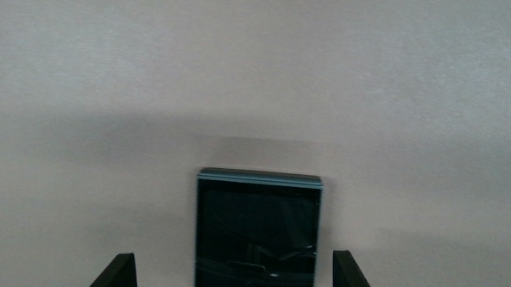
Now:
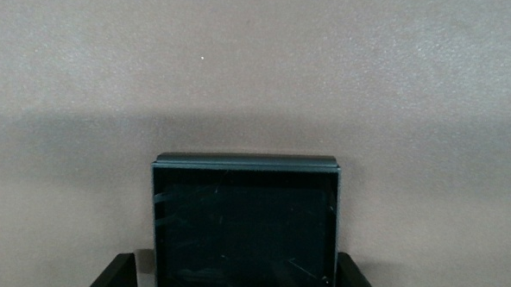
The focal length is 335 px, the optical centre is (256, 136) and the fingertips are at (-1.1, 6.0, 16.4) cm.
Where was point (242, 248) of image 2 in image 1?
[254, 235]
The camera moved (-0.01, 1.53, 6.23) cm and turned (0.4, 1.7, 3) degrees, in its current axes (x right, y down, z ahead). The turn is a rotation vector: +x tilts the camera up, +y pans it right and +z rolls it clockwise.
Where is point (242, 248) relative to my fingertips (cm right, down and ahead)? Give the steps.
In image 1: (254, 235)
Lens distortion: small
Without the rotation = (254, 235) rotated by (-0.4, -1.7, -3) degrees = (249, 238)
Parallax in y = 238 - 248 = -10 px
Pixels from centre = 238 - 136 = 102 px
Depth = (focal length * move down - pixels from centre * move ahead) / parallax = (335 * 1.53 - 102 * 6.23) / (-10) = (512.55 - 635.46) / (-10) = -122.91 / (-10) = 12.3 cm
Right of the camera = (x - centre x) * depth / focal length = (242 - 256) * 12.3 / 335 = -0.5 cm
Down from the camera = (y - centre y) * depth / focal length = (248 - 136) * 12.3 / 335 = 4.1 cm
Offset = (right, down, depth) - fingertips = (-0.5, 4.1, 12.3) - (-1.1, 6.0, 16.4) = (0.6, -1.9, -4.1) cm
Between the fingers? no
